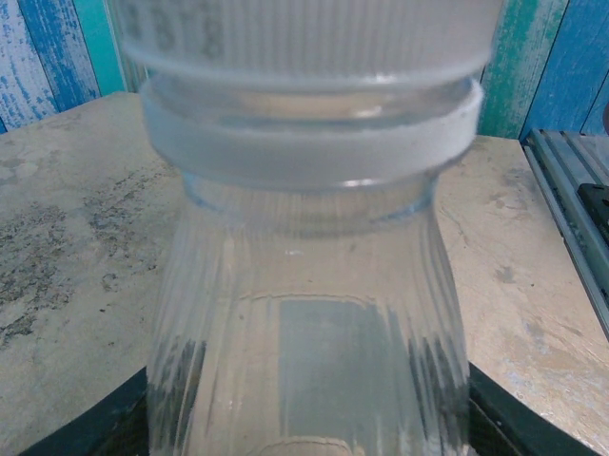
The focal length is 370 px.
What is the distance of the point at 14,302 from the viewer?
26.3 cm

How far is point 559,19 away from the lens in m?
0.500

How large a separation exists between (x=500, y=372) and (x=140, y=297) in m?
0.247

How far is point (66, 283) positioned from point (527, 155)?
56.8cm

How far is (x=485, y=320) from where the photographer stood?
0.850 feet

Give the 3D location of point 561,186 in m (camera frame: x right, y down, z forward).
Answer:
(0.301, -0.049, 0.433)

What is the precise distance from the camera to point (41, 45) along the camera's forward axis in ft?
1.857

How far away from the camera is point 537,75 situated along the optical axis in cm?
54.5

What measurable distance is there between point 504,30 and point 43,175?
633 mm

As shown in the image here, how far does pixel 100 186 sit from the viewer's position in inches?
15.85

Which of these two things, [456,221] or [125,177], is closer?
[456,221]

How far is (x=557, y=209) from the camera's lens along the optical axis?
40.3 cm

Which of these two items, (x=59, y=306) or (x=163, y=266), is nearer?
(x=59, y=306)

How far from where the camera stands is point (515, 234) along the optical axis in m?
0.346

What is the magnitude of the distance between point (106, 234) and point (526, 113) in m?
0.611

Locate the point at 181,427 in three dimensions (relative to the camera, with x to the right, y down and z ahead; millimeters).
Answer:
(-28, 45, 84)

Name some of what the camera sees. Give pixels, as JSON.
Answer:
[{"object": "clear bottle", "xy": [304, 313]}]

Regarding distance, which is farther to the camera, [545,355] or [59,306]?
[59,306]
